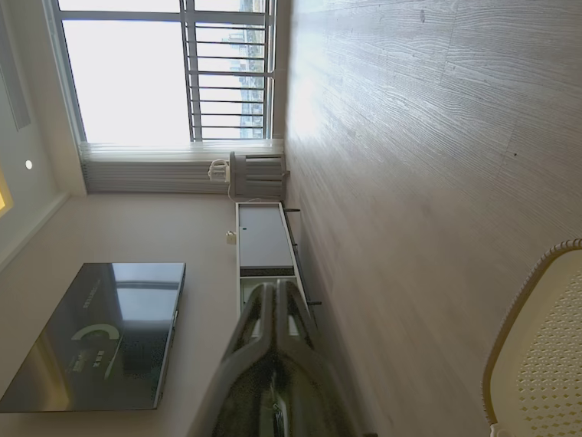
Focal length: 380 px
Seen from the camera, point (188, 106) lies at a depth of 4.096 m.
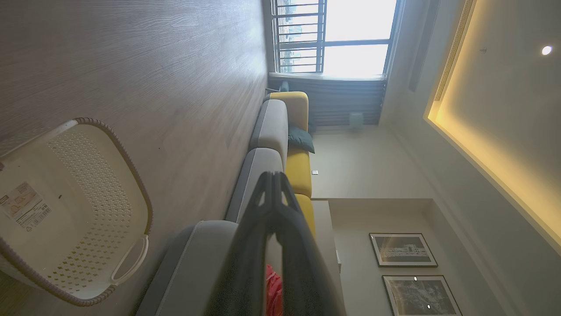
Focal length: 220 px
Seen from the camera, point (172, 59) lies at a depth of 0.878 m.
